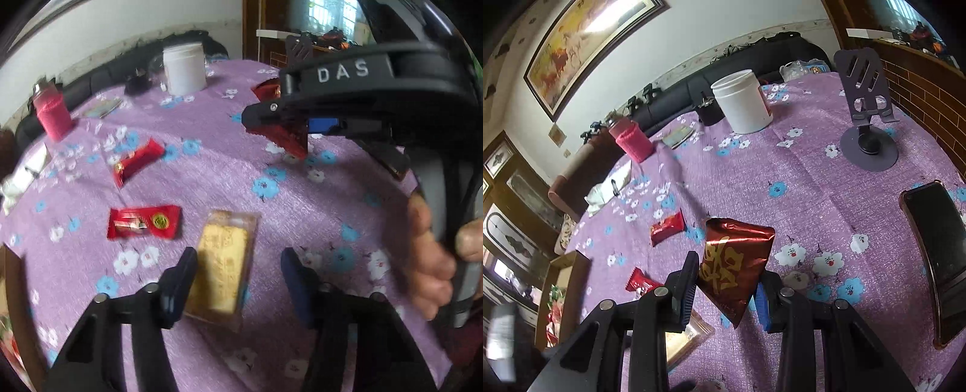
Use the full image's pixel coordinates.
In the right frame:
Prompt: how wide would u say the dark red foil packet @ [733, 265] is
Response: 3.2 centimeters

